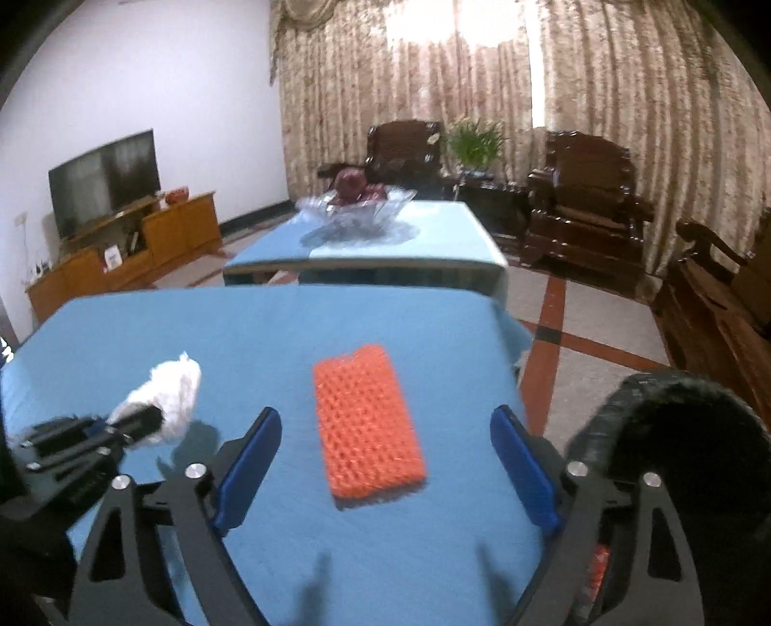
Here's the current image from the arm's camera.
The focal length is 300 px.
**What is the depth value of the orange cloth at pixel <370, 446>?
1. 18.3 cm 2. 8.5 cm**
1.

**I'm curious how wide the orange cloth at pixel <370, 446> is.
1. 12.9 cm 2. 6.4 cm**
2.

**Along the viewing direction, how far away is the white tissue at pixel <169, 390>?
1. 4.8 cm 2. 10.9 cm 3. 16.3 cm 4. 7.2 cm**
3.

